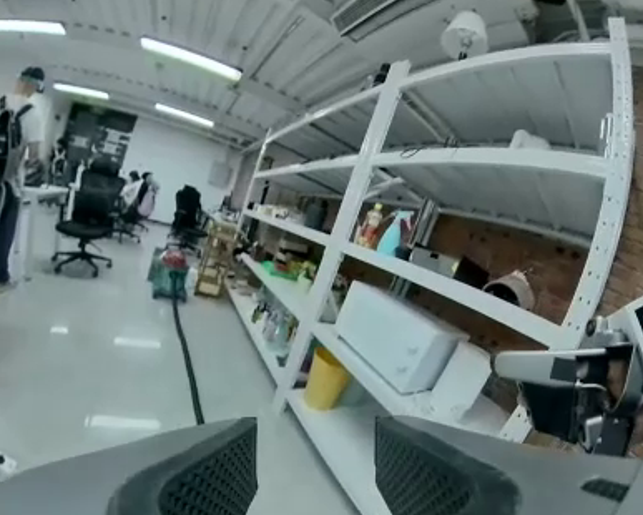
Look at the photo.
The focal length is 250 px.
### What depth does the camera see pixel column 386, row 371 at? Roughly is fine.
approximately 85 cm

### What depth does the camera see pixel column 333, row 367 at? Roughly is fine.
approximately 113 cm

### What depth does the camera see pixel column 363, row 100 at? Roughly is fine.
approximately 140 cm

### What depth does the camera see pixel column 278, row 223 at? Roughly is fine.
approximately 191 cm

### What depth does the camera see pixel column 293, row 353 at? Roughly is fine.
approximately 132 cm

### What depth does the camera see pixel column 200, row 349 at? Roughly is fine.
approximately 165 cm

